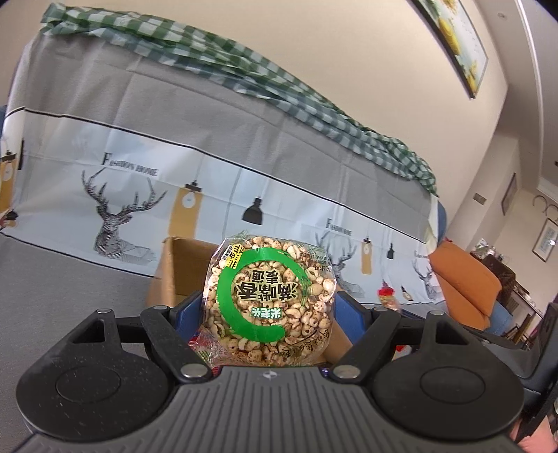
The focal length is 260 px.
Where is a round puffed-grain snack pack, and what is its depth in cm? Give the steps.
Position in the image: (270, 290)
Opposite edges: (203, 295), (333, 315)
Size in the image = √((333 - 203)² + (315 - 295)²) = 132 px
Real size ≈ 7.2 cm
Distance = focal length · real size / size in the image = 260 · 7.2 / 132 = 14.2 cm
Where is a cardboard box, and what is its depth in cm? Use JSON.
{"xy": [183, 266], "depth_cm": 35.2}
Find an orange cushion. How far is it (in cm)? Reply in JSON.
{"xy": [458, 268], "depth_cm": 109.3}
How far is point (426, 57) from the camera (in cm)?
85.3
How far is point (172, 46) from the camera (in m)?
0.408
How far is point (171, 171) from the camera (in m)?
0.513
